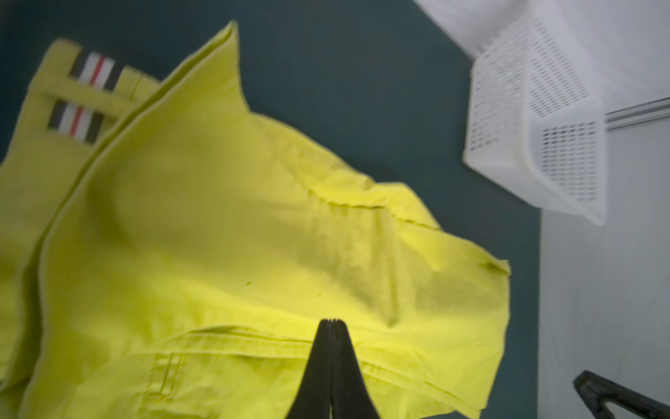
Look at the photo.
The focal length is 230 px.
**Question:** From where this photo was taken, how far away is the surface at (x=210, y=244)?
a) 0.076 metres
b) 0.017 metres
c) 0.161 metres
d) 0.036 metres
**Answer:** c

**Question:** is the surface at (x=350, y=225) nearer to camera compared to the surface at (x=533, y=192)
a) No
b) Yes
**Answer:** b

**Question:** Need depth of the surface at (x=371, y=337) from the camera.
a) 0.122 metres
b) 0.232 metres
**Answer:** b

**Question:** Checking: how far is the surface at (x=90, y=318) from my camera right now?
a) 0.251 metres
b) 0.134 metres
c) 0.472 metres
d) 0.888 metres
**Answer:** b

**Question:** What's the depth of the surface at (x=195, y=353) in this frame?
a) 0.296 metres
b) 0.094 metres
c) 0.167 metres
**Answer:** c

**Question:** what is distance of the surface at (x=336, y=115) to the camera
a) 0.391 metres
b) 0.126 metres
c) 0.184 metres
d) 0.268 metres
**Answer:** d

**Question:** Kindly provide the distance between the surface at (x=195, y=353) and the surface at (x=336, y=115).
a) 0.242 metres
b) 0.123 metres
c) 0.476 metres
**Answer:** a

